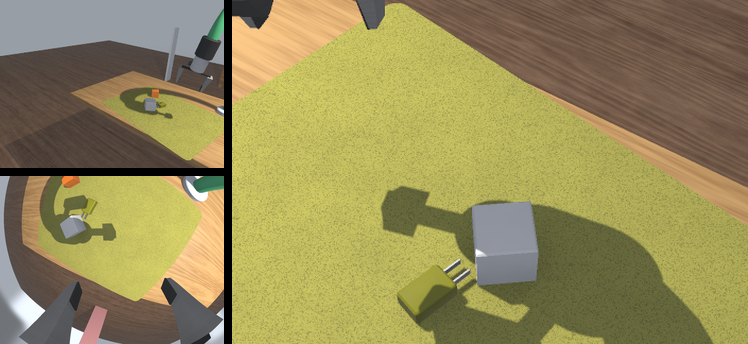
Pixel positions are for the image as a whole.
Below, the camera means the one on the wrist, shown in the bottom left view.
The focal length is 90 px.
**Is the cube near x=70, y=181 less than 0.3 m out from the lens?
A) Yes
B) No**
A) Yes

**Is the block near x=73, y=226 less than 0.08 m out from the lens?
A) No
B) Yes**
A) No

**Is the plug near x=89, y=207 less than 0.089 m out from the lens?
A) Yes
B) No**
B) No

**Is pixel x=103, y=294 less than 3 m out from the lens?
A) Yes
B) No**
A) Yes

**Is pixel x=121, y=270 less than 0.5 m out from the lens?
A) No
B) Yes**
B) Yes

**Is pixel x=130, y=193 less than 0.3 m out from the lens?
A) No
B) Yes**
B) Yes

